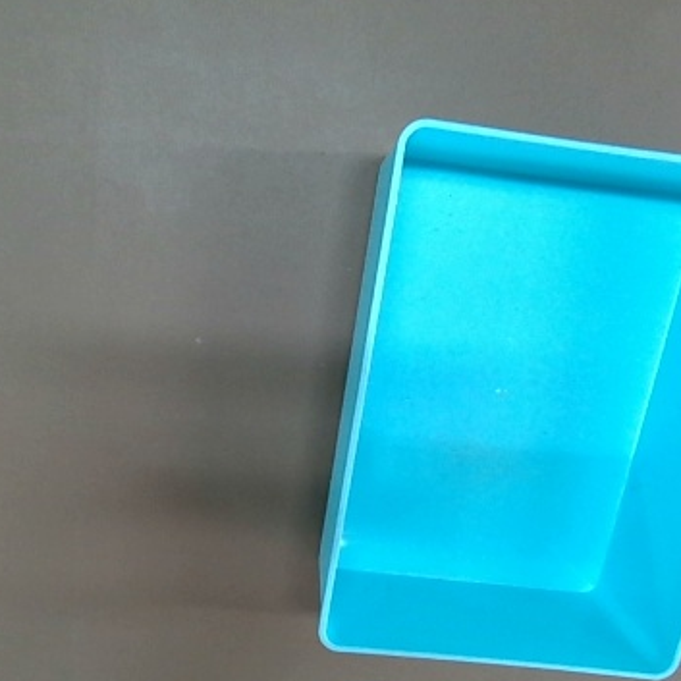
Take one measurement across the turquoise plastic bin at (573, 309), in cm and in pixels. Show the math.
Real size ≈ 32.1 cm
Edges: (531, 663), (610, 147)
Size in pixels = √((610 - 531)² + (663 - 147)²) = 522 px
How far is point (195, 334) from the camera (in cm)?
51.9
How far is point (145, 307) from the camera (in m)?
0.514
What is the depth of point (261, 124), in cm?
48.1
